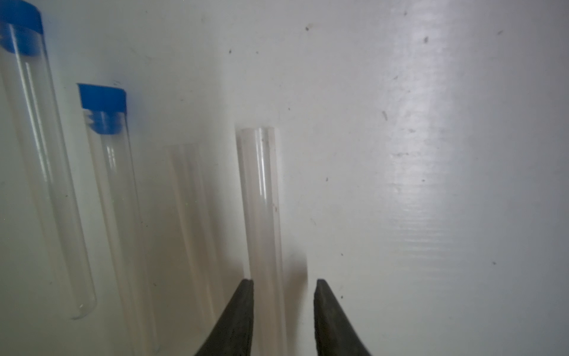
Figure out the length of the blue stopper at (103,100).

Probably 2 cm.

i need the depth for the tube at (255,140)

The camera is 10 cm from the tube at (255,140).

